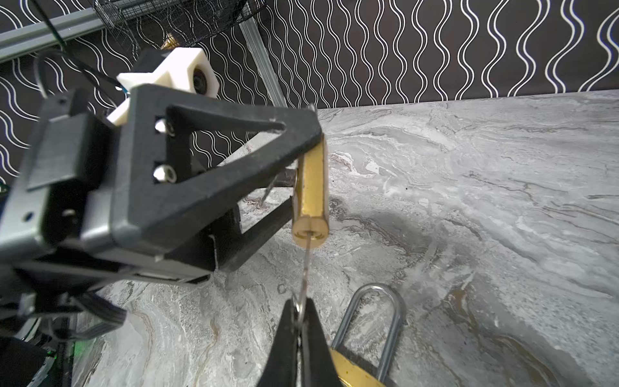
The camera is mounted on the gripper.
1. Quick one: how much further out is point (442,164) than point (504,325)?
Options: 26.3 centimeters | 14.6 centimeters
14.6 centimeters
2. I want to know how far point (103,121) is from the camera.
Options: 3.0 centimeters | 5.0 centimeters | 14.0 centimeters | 8.3 centimeters
8.3 centimeters
3. How far apart are point (138,131) and point (442,164) in real space, point to point?
Options: 71.1 centimeters | 35.6 centimeters | 17.8 centimeters | 142.1 centimeters
35.6 centimeters
4. Measure point (103,121) to point (555,228), straight line.
Options: 23.9 centimeters | 34.2 centimeters | 16.7 centimeters | 49.0 centimeters
34.2 centimeters
5. What's the depth to point (289,94)?
Options: 159.2 centimeters | 40.1 centimeters | 79.9 centimeters
79.9 centimeters
6. depth from camera for point (555,228)
Options: 85.4 centimeters | 175.7 centimeters | 20.2 centimeters | 41.5 centimeters
20.2 centimeters
